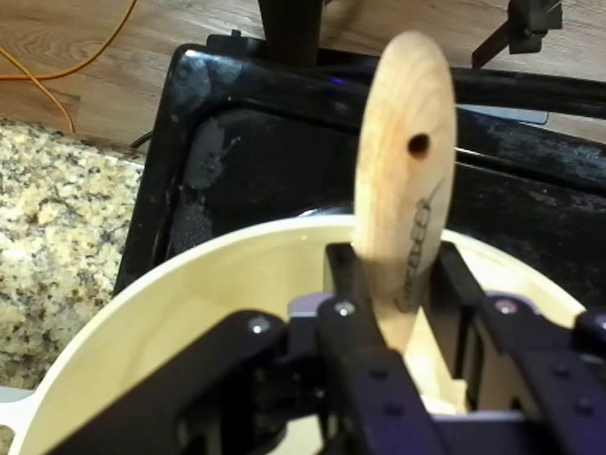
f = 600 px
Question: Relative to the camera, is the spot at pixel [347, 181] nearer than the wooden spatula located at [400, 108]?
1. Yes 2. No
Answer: 2. No

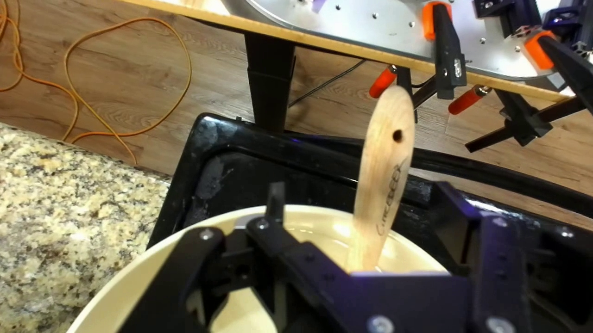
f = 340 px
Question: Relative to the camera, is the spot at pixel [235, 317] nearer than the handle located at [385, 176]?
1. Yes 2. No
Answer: 2. No

